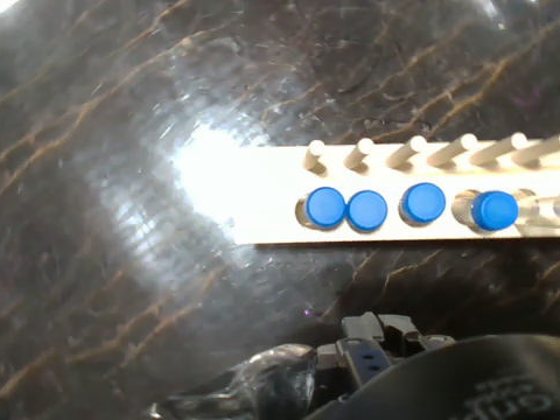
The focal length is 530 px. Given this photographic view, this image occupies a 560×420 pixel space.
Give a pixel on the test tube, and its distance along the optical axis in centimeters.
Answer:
(497, 210), 26.3 centimeters

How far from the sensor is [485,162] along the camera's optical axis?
355mm

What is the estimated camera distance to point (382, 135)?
0.38 m

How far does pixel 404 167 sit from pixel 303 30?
0.399 ft

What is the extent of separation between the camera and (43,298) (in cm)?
36.9

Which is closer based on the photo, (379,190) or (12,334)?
(379,190)

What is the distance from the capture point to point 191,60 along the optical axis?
37.8cm

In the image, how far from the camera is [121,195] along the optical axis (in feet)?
1.23

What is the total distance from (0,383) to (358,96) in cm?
31.9

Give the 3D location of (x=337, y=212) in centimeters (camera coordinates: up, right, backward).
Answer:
(-0.1, 2.9, -26.3)

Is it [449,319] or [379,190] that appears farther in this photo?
[449,319]

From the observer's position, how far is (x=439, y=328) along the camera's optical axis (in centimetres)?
37.4

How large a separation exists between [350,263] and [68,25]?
0.26 meters

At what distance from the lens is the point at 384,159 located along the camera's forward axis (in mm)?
363

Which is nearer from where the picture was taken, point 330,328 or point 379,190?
point 379,190

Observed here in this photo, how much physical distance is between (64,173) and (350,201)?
0.710 feet

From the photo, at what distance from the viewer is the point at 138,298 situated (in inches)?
14.59

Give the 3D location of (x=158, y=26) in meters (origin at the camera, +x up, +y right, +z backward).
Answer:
(0.131, -0.087, -0.379)
